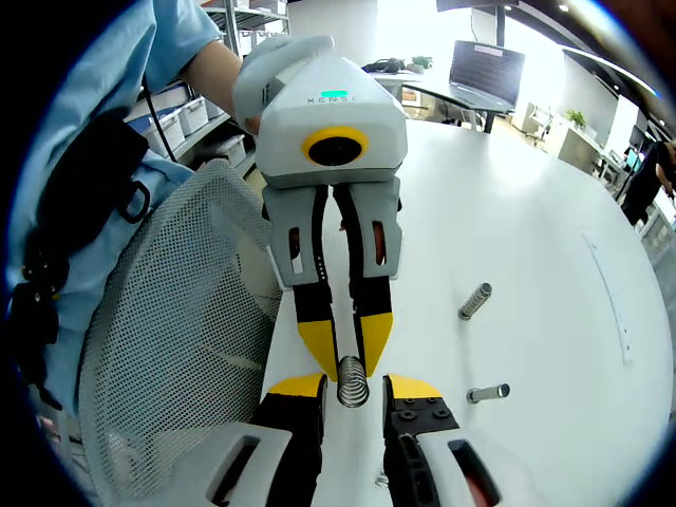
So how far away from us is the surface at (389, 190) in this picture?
Estimated at 13.1 centimetres.

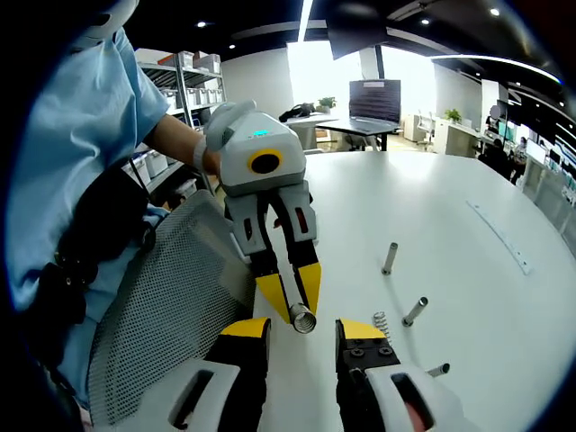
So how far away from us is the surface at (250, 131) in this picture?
Estimated at 13.1 centimetres.

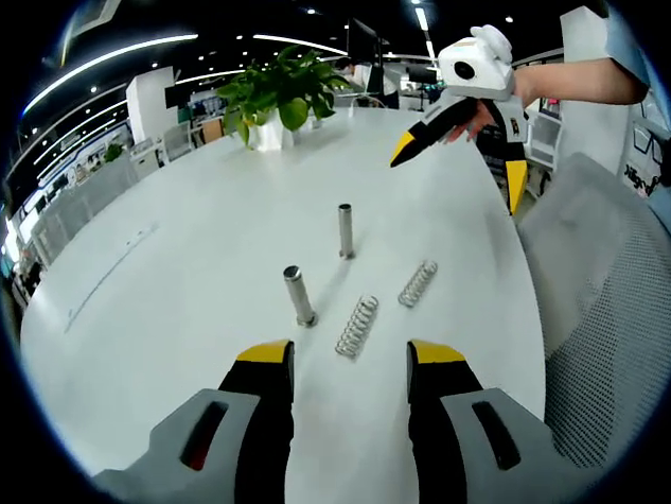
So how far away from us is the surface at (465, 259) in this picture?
Estimated at 21.5 centimetres.

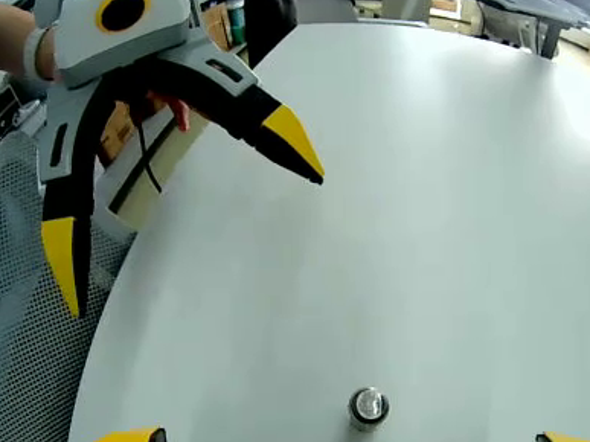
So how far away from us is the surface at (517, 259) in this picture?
Estimated at 19.4 centimetres.

